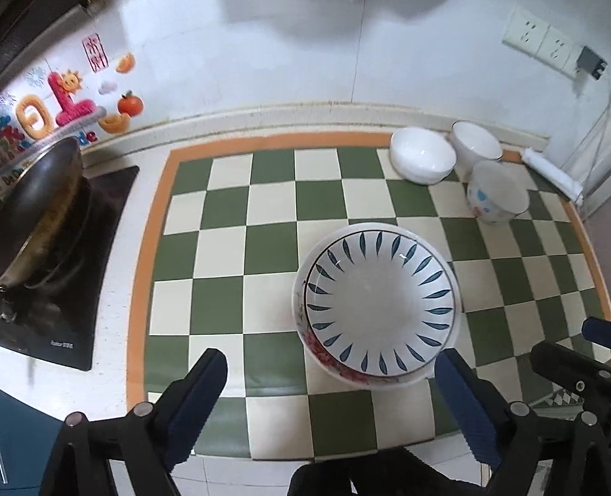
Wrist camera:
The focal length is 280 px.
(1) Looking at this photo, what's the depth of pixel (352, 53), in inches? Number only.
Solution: 15.3
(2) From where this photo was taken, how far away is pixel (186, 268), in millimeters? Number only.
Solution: 362
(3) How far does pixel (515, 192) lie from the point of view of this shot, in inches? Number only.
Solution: 14.2
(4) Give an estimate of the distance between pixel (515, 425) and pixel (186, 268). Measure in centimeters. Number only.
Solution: 38.4
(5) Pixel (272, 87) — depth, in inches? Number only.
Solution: 17.5
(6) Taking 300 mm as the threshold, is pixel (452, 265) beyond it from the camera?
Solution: Yes
